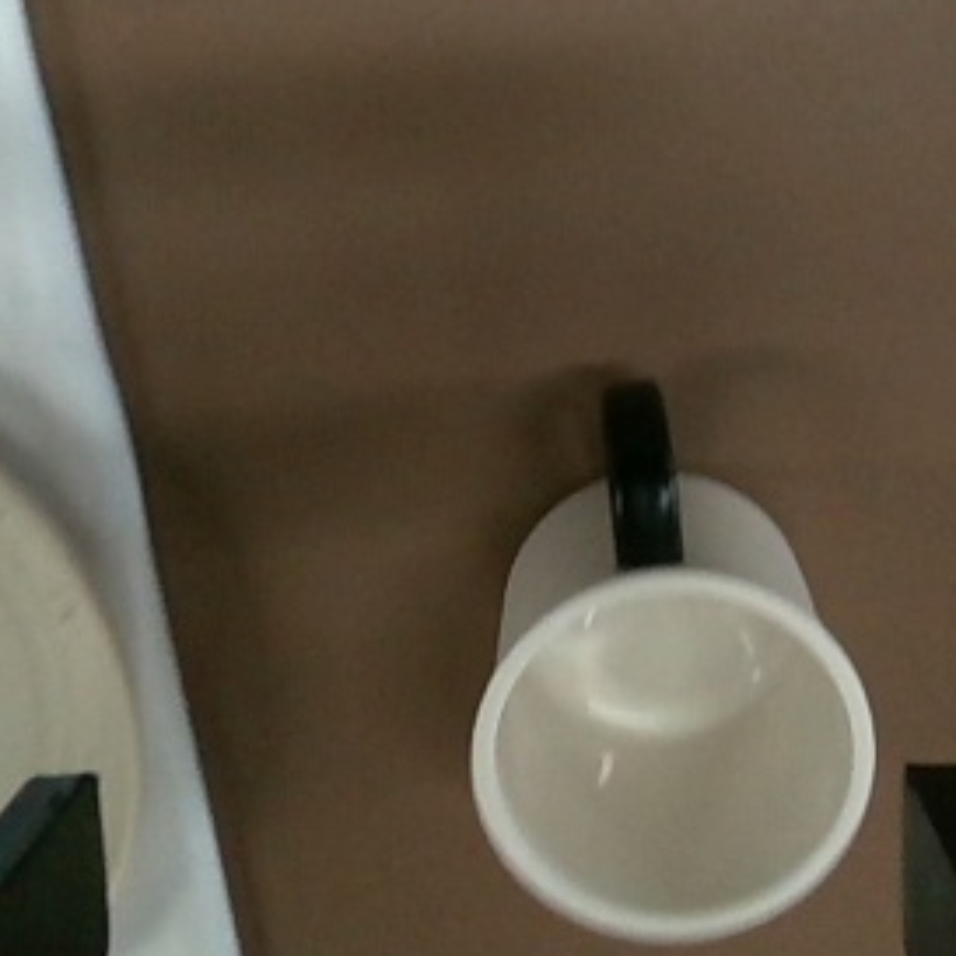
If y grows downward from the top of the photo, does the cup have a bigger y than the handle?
yes

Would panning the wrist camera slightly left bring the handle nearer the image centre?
no

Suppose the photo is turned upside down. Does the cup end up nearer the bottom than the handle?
no

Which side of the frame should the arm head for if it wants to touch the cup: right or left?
right

